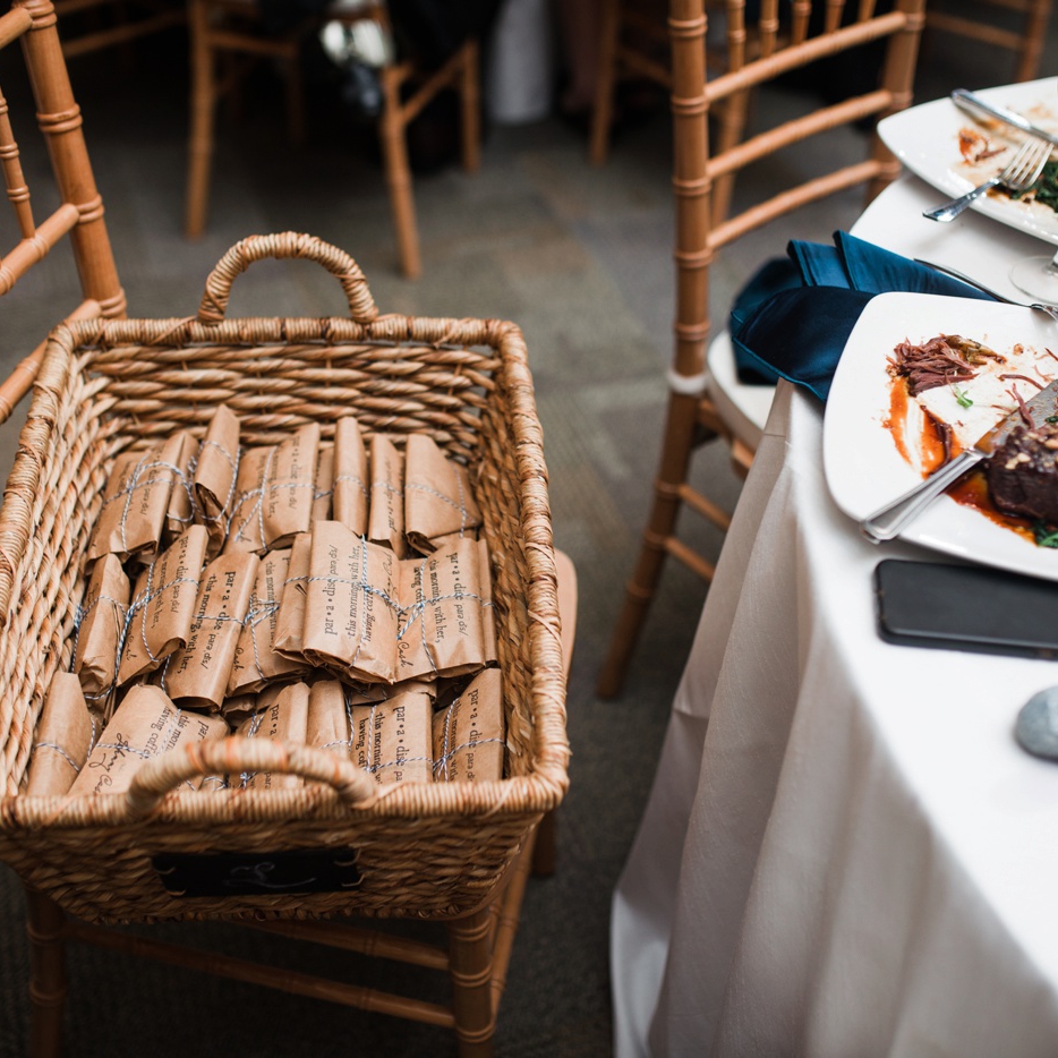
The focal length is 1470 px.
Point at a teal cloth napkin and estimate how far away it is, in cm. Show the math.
Pixel: (818, 308)
Edge pixels: (735, 349), (935, 270)
Apparent span = sqrt((935 - 735)**2 + (349 - 270)**2) = 215 px
Physical span ~ 14.7 cm
Distance from the camera = focal length * physical span / apparent span = 1470 * 14.7 / 215 = 100.5 cm
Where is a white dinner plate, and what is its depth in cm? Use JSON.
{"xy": [963, 531], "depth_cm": 83.3}
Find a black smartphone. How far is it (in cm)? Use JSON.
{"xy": [989, 613], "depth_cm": 80.2}
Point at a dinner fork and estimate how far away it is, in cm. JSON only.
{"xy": [1049, 309], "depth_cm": 97.7}
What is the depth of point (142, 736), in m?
1.01
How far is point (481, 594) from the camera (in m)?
1.15
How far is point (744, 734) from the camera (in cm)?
95.2
